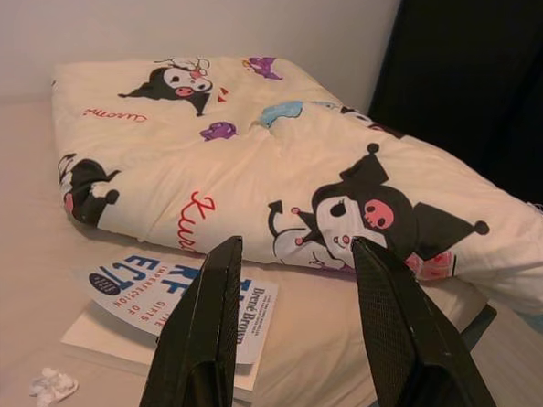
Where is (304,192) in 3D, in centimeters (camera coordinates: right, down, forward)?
(4.4, -1.4, 48.5)

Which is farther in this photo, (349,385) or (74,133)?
(74,133)

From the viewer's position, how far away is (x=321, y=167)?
1.724 ft

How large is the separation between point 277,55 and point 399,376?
1.09 meters

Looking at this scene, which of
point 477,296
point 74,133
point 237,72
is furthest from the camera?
point 237,72

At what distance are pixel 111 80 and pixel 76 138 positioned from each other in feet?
0.78

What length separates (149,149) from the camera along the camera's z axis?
0.60 m

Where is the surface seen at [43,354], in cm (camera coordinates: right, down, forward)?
(-22.8, 15.1, 36.4)

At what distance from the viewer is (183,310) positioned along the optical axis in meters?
0.08

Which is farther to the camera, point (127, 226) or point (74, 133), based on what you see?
point (74, 133)

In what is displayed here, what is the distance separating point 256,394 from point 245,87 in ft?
2.25

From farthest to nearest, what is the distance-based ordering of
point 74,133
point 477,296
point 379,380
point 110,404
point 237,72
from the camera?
1. point 237,72
2. point 74,133
3. point 477,296
4. point 110,404
5. point 379,380

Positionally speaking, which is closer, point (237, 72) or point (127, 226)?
point (127, 226)

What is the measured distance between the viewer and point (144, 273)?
0.44m

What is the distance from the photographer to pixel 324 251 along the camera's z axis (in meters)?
0.46

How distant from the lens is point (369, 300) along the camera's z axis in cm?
9.6

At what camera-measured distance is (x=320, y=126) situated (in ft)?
1.94

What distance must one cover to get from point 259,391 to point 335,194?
24.7 cm

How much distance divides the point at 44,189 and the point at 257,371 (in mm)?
457

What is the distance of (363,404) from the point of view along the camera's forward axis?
1.630 ft

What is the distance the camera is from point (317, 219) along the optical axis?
45.7 cm

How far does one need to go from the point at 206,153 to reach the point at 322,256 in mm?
221

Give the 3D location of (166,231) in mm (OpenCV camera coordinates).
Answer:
(-133, 36, 470)
